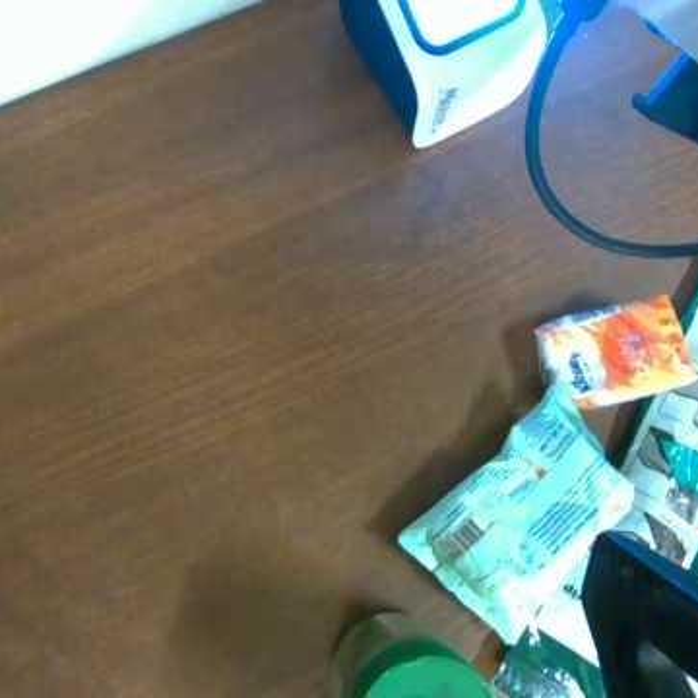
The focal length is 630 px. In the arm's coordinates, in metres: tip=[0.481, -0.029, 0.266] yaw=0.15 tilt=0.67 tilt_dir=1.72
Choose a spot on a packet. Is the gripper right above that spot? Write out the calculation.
Packet: pixel (503, 536)
Spot straight below the gripper: (273, 510)
Error right in the picture ≈ 0.125 m
Error up in the picture ≈ -0.012 m
Picture right, in the arm's axes = (cos(yaw), sin(yaw)) = (cos(0.15), sin(0.15)) = (0.989, 0.149)
Picture up, in the arm's axes = (-sin(yaw), cos(yaw)) = (-0.149, 0.989)
Move = error right × picture right + error up × picture up = 0.125 × (0.989, 0.149) + (-0.012) × (-0.149, 0.989) = (0.125, 0.007) m
New position = tip + move = (0.481, -0.029) + (0.125, 0.007) = (0.606, -0.022) m
Distance to move = √(0.125² + 0.007²) = 0.125 m
Lined up (within 0.02 m)? 0.125 ≥ 0.02, so no
